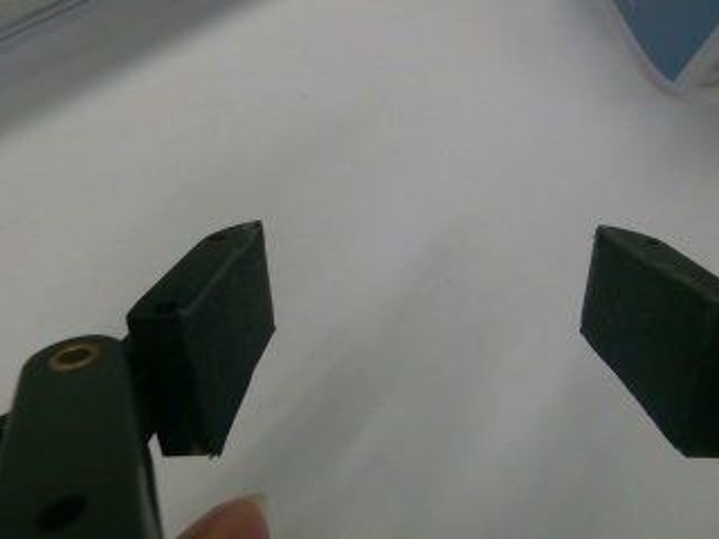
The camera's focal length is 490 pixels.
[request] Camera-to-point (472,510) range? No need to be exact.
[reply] approximately 0.13 metres
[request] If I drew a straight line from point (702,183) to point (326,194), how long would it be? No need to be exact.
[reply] approximately 0.15 metres
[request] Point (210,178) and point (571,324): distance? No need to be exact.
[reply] approximately 0.14 metres
